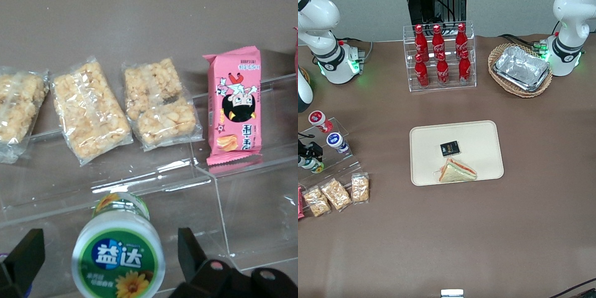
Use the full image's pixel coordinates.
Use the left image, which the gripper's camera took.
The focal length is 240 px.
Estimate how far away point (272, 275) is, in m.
0.09
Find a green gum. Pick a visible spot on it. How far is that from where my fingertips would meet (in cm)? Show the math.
Where the fingertips would meet: at (113, 231), depth ~ 15.5 cm
Green gum: at (118, 256), depth ~ 13.4 cm
Ahead = object depth - fingertip depth = 13.4 - 15.5 = -2.1 cm
Right of the fingertips ~ 0.4 cm
Down from the fingertips ~ 0.7 cm
Straight-line distance = sqrt(ahead**2 + right**2 + down**2) = sqrt((-2.1)**2 + 0.4**2 + 0.7**2) = 2.2 cm
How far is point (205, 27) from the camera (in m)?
0.30
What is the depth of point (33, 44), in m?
0.30
